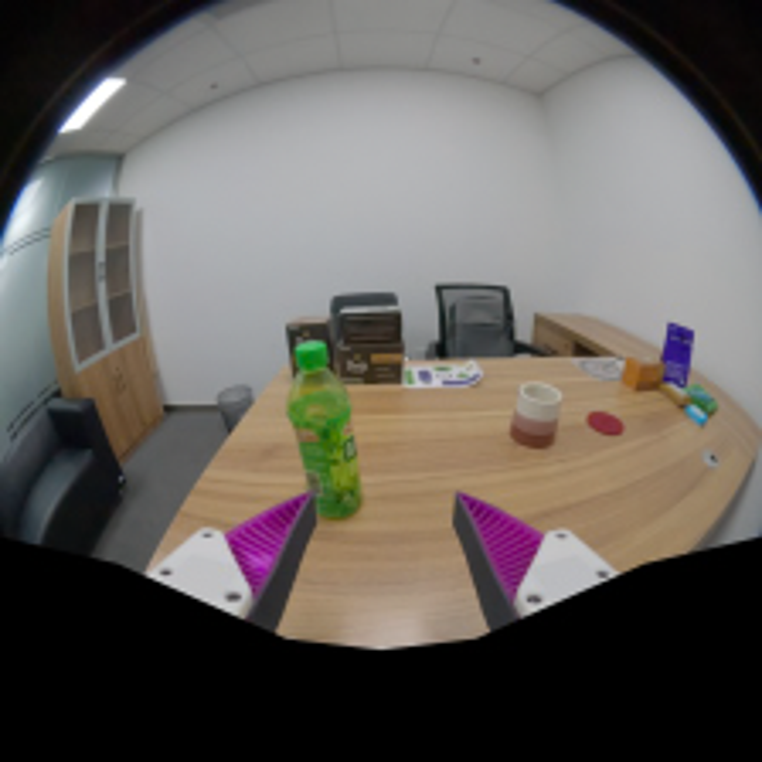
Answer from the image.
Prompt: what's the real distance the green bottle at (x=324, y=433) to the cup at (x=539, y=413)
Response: About 31.2 cm, straight-line.

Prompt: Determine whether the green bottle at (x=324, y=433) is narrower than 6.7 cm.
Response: Yes.

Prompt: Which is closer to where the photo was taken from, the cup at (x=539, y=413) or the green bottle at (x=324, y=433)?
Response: the green bottle

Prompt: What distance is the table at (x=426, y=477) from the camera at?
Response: I'd estimate 38.3 cm.

